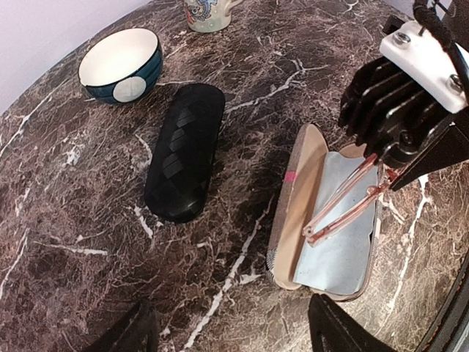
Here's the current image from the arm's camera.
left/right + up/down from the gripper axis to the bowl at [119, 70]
left by 0.133 meters, then up by 0.097 meters

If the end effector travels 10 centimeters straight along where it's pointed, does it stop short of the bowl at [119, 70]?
yes

